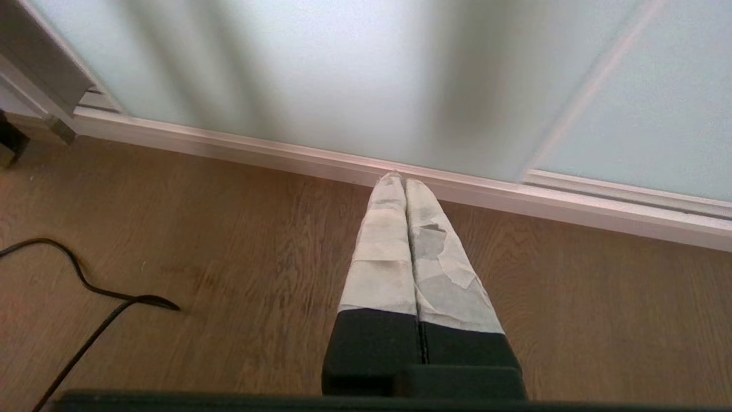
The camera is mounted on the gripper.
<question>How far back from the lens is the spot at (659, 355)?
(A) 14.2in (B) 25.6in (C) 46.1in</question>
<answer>(B)</answer>
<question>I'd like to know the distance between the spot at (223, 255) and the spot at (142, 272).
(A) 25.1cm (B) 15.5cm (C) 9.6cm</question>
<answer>(B)</answer>
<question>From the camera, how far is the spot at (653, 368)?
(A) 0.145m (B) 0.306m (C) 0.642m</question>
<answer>(C)</answer>
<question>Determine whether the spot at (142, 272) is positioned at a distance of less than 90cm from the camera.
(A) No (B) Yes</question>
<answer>(B)</answer>
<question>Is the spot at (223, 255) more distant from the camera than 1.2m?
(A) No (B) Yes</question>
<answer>(A)</answer>
